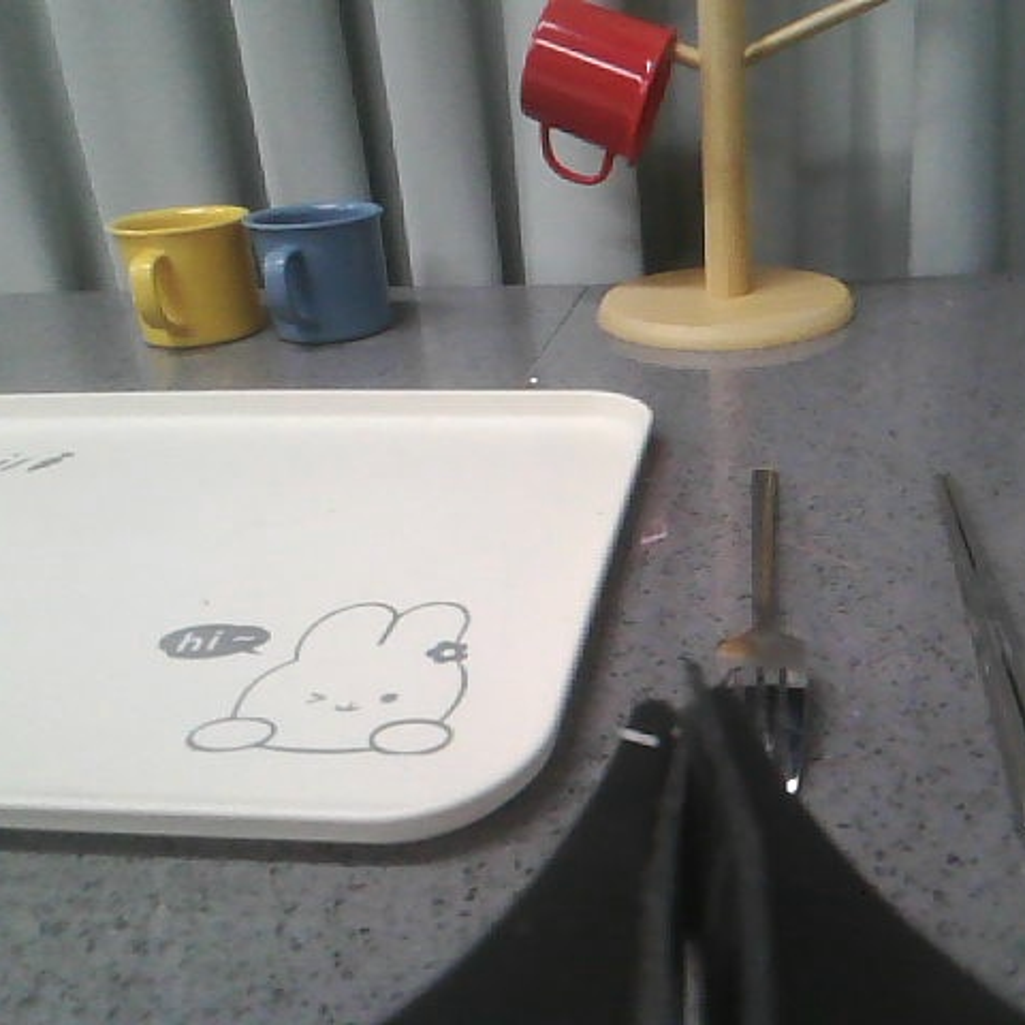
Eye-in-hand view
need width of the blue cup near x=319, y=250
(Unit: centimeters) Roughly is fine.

7 centimeters

